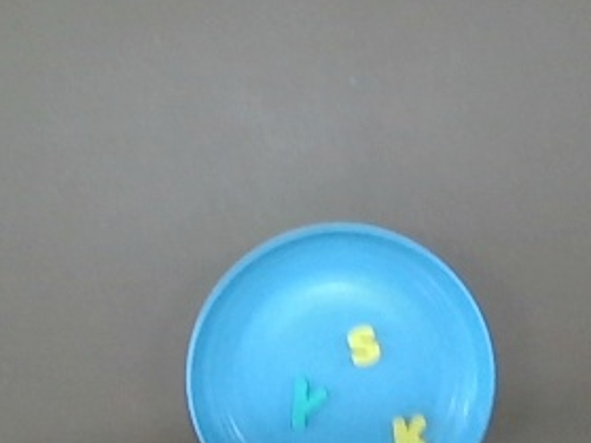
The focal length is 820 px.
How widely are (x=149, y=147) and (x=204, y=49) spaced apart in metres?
0.07

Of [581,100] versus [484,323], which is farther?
[581,100]

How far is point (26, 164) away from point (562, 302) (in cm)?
36.9

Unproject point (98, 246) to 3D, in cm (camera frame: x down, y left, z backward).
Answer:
(1.8, 13.1, -54.5)

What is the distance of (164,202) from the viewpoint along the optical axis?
1.794 ft

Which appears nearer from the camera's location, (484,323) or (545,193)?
(484,323)

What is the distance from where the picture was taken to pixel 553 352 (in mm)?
547

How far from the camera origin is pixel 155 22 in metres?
0.55

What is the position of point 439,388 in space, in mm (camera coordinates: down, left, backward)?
(112, -96, -539)

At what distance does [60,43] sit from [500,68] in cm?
29.1

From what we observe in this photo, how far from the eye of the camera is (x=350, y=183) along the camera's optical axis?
54.9cm

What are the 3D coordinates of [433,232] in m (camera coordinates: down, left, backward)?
(0.008, -0.092, -0.549)

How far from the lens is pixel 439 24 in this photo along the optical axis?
55.4 centimetres

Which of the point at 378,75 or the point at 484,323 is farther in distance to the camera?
the point at 378,75

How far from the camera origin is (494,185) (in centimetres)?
55.1

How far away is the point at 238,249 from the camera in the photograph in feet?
1.79

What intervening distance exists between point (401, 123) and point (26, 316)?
28.0 cm

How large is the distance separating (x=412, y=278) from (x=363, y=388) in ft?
0.26

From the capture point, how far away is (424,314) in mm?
539

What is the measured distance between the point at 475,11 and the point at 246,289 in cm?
23.7

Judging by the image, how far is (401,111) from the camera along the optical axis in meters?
0.55
